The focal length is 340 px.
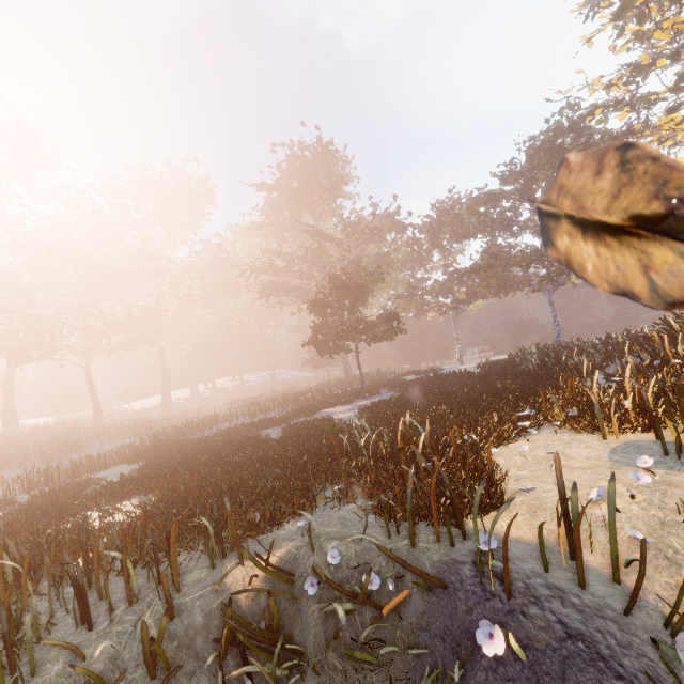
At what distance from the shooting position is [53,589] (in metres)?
5.95

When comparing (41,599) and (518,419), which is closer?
(41,599)

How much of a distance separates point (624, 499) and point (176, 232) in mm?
57690

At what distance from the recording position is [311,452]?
34.1ft

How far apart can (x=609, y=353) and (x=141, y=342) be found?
47.8m

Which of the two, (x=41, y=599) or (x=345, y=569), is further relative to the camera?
(x=41, y=599)

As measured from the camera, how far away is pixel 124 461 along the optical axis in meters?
20.3

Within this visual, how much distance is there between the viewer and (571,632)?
314 centimetres

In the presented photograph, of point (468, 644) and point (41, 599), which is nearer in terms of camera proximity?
point (468, 644)

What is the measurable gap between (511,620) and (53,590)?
7.27 meters

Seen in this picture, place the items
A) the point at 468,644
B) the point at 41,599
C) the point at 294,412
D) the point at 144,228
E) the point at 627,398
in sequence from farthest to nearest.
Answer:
the point at 144,228 > the point at 294,412 > the point at 627,398 > the point at 41,599 > the point at 468,644

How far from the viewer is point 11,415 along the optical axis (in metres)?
43.4

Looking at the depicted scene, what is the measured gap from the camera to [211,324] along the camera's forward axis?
233ft

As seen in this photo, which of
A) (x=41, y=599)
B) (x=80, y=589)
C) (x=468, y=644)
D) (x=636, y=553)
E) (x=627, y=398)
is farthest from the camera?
(x=627, y=398)

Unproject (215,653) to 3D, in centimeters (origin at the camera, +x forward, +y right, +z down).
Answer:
(417, -154, 380)

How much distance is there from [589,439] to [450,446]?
2829mm

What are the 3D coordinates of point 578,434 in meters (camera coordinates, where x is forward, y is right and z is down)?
(7.68, 5.32, 2.08)

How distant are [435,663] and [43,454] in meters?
34.1

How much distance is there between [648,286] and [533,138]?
3673 cm

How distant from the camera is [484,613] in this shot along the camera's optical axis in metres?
3.58

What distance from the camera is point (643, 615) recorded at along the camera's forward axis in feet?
10.7

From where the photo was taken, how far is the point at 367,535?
5395mm

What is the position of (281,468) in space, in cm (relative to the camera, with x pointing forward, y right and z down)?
(1002, -177, 371)
